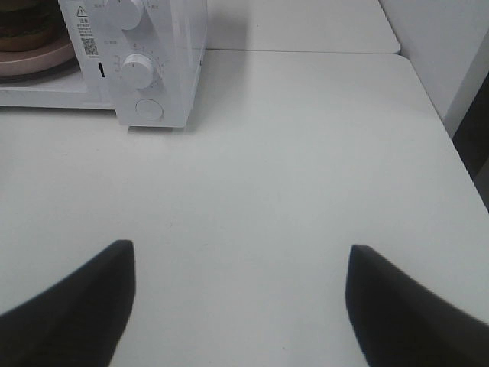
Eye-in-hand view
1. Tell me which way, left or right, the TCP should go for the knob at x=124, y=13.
Left.
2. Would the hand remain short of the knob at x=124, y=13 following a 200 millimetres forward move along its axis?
Yes.
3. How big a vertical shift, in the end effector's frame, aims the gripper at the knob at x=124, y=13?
81 millimetres up.
